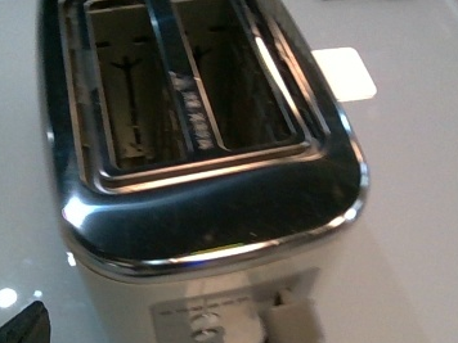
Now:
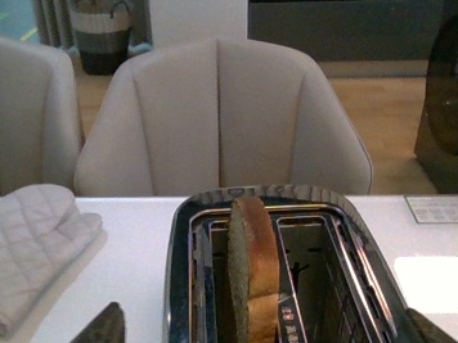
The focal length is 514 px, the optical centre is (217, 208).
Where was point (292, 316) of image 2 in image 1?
[198, 103]
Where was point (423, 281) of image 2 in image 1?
[332, 62]
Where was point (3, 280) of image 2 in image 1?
out of view
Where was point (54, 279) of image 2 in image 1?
out of view
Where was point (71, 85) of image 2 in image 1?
out of view
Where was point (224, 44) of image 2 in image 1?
out of view
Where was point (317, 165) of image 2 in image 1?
out of view
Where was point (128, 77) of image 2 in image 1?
out of view
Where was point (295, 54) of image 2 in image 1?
out of view
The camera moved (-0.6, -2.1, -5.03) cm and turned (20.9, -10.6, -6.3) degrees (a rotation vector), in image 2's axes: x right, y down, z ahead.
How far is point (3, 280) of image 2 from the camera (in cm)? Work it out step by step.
In image 1: out of view, so can't triangulate
Estimated depth ≈ 58.3 cm
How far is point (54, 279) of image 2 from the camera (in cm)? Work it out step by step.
In image 1: out of view, so can't triangulate
Estimated depth ≈ 61.9 cm
